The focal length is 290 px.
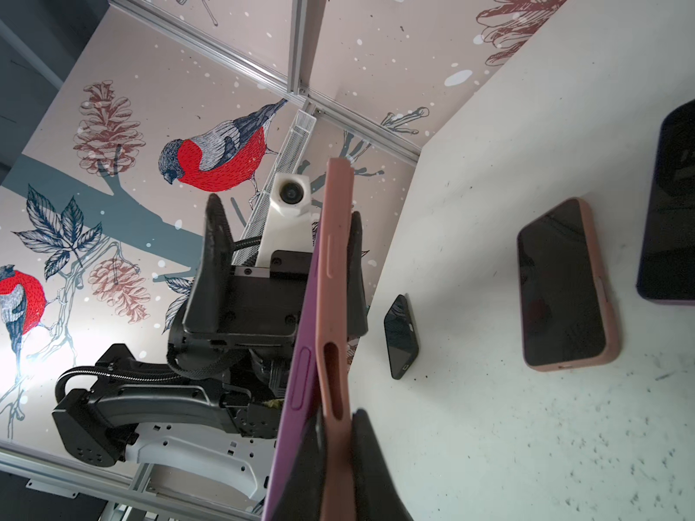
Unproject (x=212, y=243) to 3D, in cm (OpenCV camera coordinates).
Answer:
(-7.1, -0.8, 15.3)

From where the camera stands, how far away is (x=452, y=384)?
368 mm

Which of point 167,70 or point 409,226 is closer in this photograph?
point 409,226

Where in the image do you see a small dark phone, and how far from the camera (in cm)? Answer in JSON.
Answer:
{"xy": [400, 335], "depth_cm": 52.3}

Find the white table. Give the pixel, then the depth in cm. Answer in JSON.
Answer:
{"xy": [487, 429], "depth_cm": 29.6}

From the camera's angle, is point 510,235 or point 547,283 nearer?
point 547,283

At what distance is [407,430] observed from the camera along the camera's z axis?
1.380 feet

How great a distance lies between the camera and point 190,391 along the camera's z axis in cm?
31.0

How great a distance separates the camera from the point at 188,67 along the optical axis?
0.797 metres

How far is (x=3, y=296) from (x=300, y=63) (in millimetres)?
864

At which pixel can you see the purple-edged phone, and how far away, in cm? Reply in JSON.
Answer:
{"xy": [298, 406], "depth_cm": 9.3}

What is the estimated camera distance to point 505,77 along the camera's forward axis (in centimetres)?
54.2

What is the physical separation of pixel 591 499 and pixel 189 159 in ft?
3.013

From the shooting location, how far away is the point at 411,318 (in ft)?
1.750

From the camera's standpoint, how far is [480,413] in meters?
0.311

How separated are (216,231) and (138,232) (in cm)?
74.1

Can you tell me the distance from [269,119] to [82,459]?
788 millimetres

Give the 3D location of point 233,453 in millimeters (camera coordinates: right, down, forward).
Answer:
(-158, 250, 404)

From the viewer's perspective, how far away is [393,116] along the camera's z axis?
0.824 m
